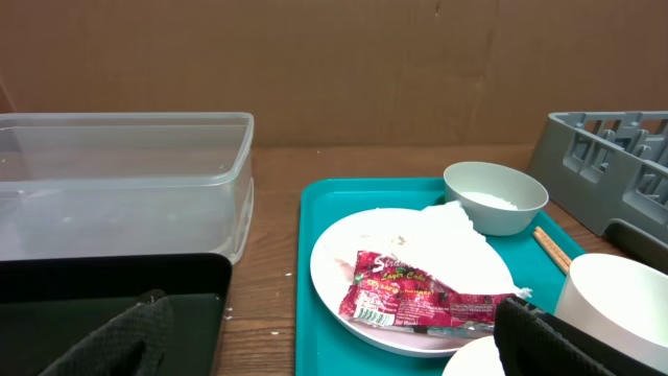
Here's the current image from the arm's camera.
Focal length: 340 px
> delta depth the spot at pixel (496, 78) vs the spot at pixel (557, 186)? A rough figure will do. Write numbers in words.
Five inches
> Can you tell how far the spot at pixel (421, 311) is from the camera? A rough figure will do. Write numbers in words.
Ten inches
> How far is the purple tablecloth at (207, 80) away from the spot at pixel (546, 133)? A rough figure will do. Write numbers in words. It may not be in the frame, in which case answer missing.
missing
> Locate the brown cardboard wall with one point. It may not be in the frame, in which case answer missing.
(334, 63)
